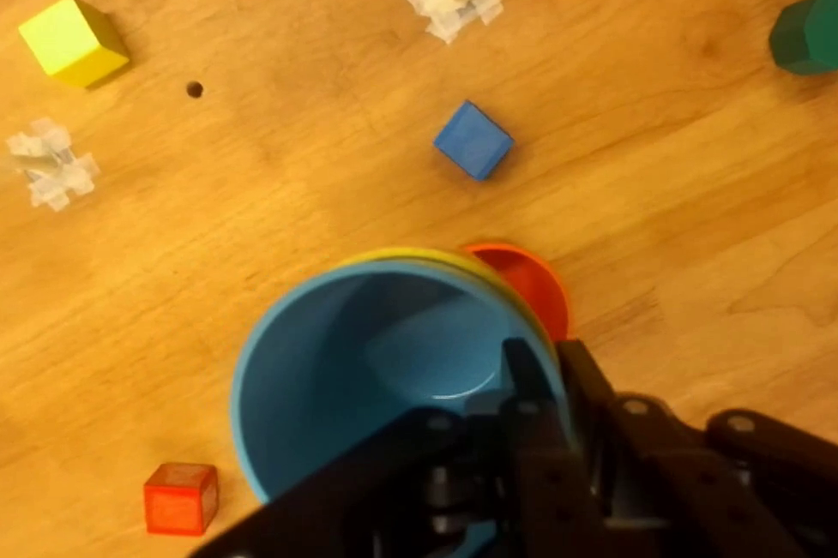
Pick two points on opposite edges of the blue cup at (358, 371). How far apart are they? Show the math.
Actual size: about 7.4 cm
Opposite edges: (231, 399), (537, 333)
Size in the image = sqrt((537 - 231)^2 + (399 - 333)^2) = 313 px
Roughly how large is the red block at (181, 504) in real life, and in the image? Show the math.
Actual size: about 4.5 cm
Opposite edges: (181, 463), (181, 534)
Size in the image = 534 - 463 = 71 px
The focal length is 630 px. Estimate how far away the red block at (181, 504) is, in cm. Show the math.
Depth = focal length * actual size / size in the image = 630 * 4.5 / 71 = 39.9 cm
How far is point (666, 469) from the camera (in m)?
0.10
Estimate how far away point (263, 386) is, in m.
0.16
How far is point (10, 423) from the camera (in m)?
0.42
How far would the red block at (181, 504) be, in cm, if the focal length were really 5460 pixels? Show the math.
Depth = focal length * actual size / size in the image = 5460 * 4.5 / 71 = 346.1 cm
